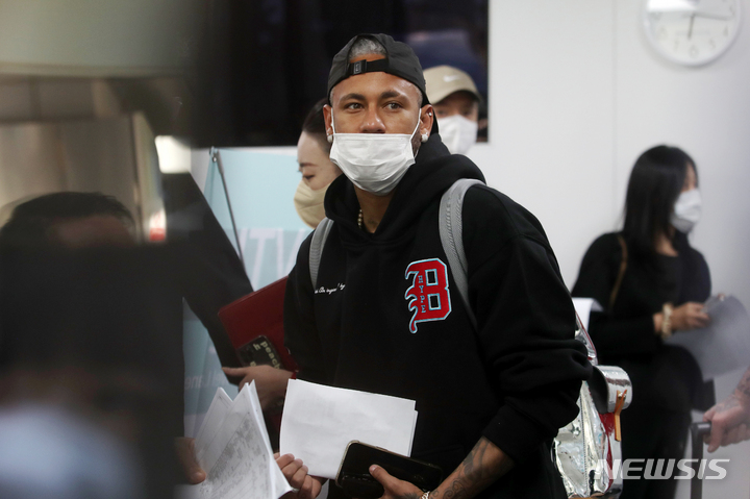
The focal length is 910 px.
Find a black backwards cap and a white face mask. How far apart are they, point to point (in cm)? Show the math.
Black backwards cap: pixel (389, 65), depth ≈ 159.6 cm
White face mask: pixel (373, 158), depth ≈ 158.9 cm
Difference across the image ≈ 16.8 cm
Depth difference = 159.6 - 158.9 = 0.7 cm
Straight-line distance = √(difference across the image² + depth difference²) = √(16.8² + 0.7²) = 16.8 cm
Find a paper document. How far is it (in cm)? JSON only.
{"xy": [342, 424], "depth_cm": 154.0}
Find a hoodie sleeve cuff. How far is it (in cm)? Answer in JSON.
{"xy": [515, 433], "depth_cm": 144.6}
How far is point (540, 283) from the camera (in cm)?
145.6
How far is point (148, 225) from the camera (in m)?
2.06
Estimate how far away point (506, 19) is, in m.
2.72
